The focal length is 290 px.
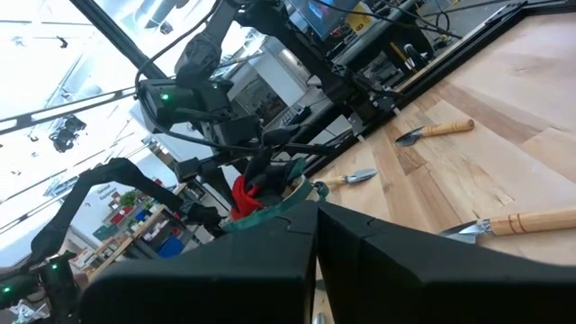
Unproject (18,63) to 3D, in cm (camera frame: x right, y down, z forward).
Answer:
(-249.4, -93.2, 268.7)

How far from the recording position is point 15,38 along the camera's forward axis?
8.290ft

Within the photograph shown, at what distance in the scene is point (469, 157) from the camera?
0.40 meters

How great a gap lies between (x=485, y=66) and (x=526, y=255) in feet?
1.51

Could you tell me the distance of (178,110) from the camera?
417 millimetres

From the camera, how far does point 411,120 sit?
24.69 inches

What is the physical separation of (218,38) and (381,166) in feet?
1.25

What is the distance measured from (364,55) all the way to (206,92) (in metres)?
0.80

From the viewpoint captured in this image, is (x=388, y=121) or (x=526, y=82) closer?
(x=526, y=82)

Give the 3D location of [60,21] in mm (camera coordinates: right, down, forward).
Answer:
(-2203, -1385, 2810)

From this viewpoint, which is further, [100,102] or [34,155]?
[34,155]

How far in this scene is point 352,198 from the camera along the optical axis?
0.55m

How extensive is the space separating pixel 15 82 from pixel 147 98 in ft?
11.24

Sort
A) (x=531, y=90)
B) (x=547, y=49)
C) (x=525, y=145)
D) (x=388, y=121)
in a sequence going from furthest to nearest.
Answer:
(x=388, y=121) → (x=547, y=49) → (x=531, y=90) → (x=525, y=145)

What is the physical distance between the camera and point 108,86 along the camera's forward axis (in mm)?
3503

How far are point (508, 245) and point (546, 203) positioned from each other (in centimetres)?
5.4

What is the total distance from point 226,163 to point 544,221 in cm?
37.4

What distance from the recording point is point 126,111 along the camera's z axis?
12.479 ft

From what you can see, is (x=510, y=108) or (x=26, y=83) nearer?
(x=510, y=108)

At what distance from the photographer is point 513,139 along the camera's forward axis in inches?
14.25

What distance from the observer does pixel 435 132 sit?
0.50 m

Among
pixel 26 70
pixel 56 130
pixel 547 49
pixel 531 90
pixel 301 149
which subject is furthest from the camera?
pixel 56 130

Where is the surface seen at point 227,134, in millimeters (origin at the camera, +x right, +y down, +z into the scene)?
(-90, -44, 431)
